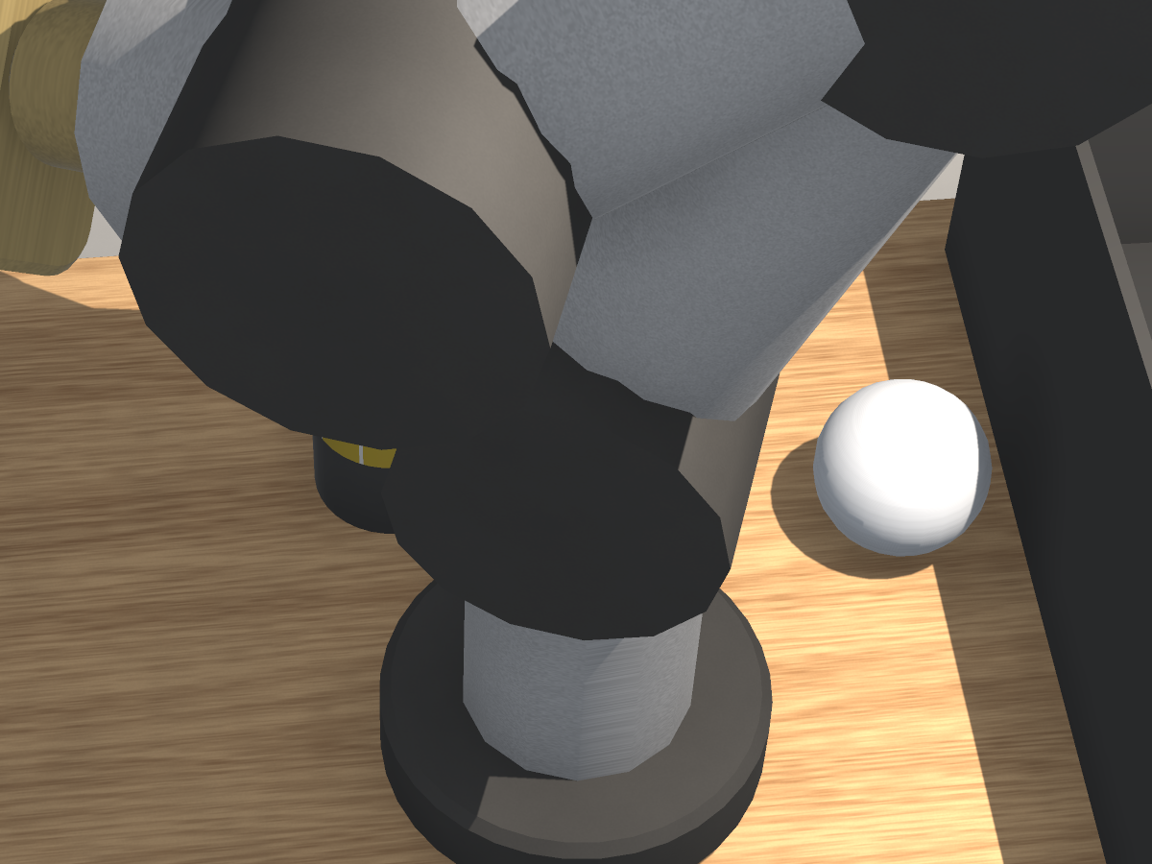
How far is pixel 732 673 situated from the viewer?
987 mm

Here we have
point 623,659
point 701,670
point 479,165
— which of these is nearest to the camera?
point 479,165

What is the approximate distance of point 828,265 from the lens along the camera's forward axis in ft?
2.452

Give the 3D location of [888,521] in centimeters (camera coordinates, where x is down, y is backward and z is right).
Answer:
(3.3, -102.6, 11.5)

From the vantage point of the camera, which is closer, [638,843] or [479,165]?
[479,165]

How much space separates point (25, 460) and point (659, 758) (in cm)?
28.6

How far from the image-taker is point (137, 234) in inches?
25.92

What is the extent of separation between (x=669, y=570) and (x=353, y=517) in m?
0.262

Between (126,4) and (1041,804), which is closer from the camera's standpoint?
(126,4)

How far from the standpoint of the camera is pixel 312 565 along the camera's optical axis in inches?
41.44

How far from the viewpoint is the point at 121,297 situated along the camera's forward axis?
113.5 centimetres

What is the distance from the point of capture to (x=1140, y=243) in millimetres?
1173

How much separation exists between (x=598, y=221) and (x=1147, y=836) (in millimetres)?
312

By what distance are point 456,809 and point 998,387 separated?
0.292 m

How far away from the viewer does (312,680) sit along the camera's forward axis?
1020 millimetres

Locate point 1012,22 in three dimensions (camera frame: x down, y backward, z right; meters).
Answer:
(-0.094, -0.638, 0.100)

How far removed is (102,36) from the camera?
696mm

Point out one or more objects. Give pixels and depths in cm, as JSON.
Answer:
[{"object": "ball", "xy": [902, 468], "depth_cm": 101.8}]
